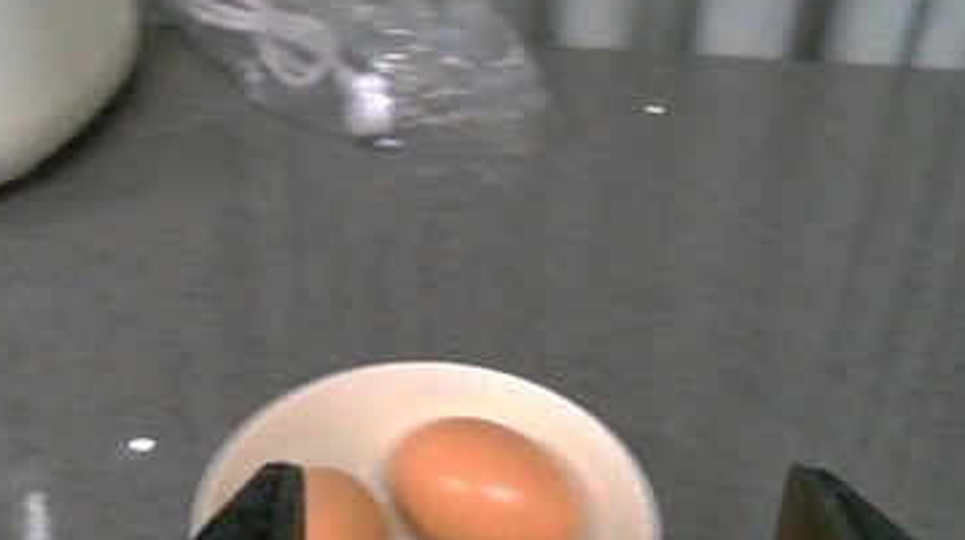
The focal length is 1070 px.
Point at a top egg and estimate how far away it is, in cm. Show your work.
Position in the image: (482, 492)
Edge pixels: (391, 491), (573, 491)
Size in the image = 573 - 391 = 182 px
Physical size: about 5.2 cm
Distance from the camera = focal length * physical size / size in the image = 1070 * 5.2 / 182 = 30.6 cm
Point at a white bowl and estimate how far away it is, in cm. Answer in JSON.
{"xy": [340, 420], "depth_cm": 31.9}
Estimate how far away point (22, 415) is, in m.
0.375
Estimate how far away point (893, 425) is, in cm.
38.0
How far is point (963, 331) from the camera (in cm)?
42.8
